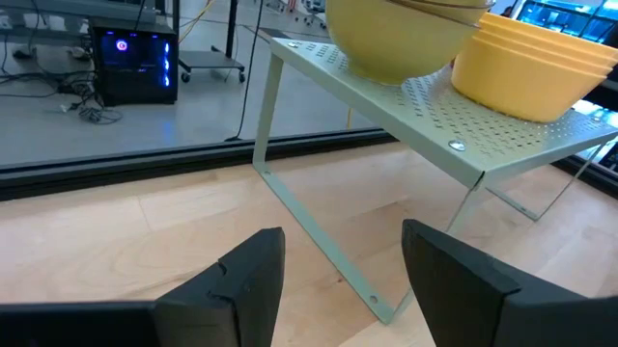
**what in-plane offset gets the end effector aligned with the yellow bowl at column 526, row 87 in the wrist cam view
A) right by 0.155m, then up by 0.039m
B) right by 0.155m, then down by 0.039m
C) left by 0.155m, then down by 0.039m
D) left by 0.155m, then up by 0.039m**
A

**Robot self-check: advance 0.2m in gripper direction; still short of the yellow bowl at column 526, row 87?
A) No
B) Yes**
A

